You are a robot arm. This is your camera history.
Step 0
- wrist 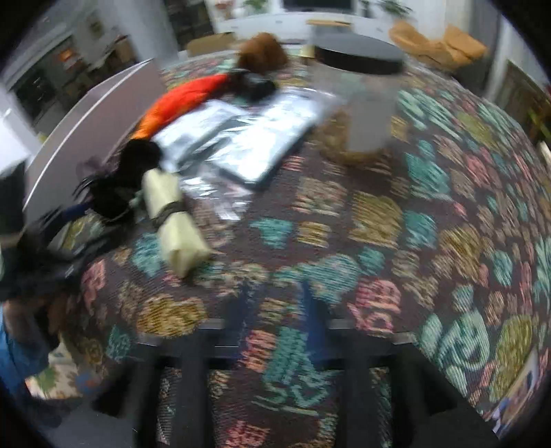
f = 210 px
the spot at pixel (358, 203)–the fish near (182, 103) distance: 28 cm
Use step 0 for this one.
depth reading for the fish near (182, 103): 25 cm
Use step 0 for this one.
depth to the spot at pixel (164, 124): 26 cm
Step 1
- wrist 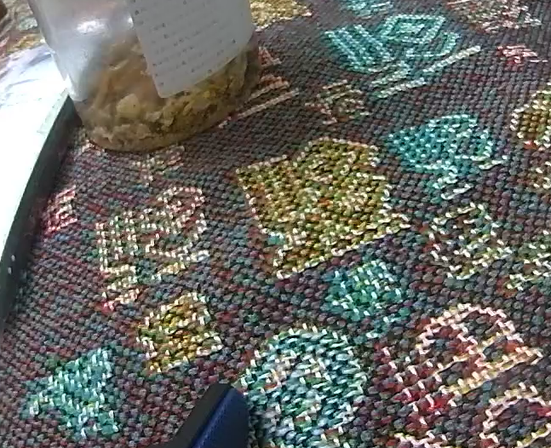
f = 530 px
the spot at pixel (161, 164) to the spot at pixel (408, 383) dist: 12 cm
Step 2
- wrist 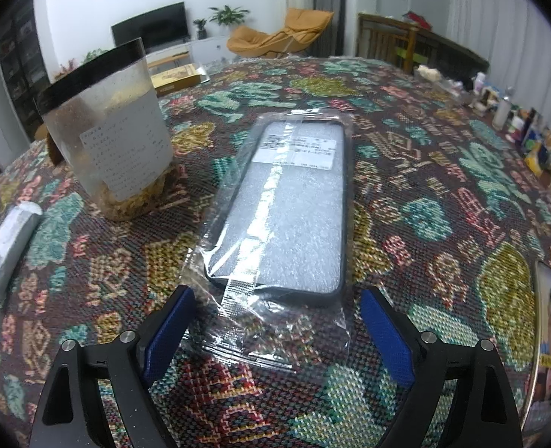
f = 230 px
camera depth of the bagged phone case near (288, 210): 13 cm
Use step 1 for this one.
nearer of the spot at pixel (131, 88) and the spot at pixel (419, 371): The spot at pixel (419, 371)
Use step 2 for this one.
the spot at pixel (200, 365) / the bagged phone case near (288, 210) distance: 9 cm
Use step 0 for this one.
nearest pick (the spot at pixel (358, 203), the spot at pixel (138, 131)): The spot at pixel (358, 203)
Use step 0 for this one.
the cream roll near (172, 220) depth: 18 cm
